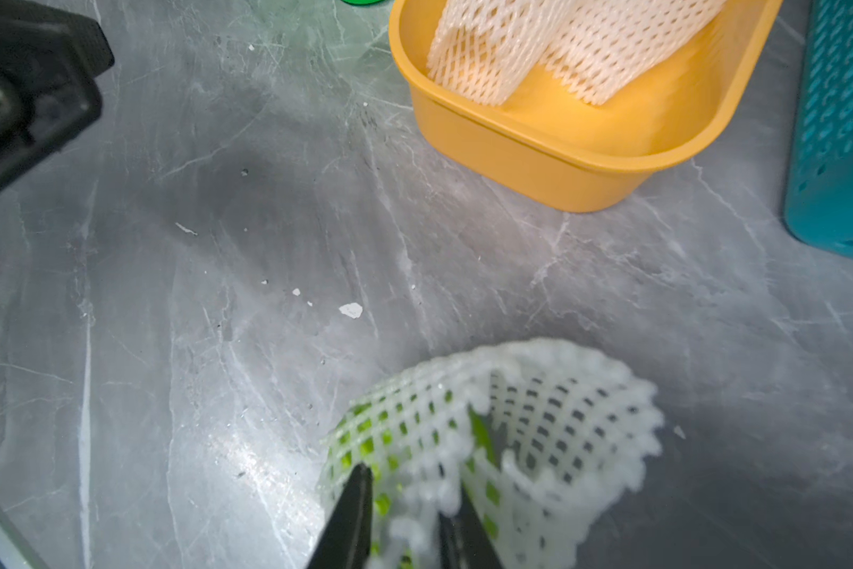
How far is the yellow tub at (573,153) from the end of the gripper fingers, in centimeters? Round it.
14 cm

